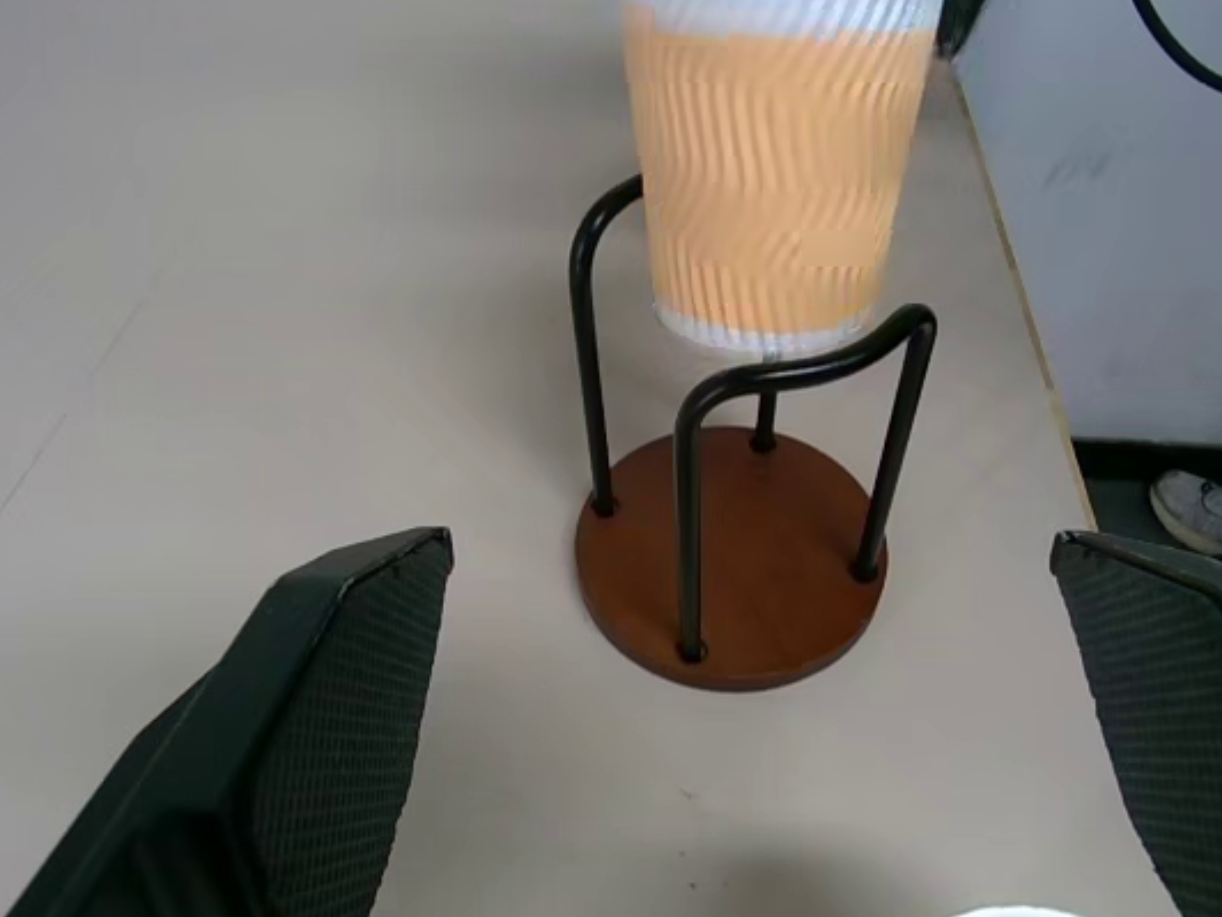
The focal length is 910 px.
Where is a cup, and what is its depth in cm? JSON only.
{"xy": [775, 49], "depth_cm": 16.8}
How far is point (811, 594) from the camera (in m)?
0.285
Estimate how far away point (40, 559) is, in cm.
30.7
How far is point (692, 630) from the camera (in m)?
0.258
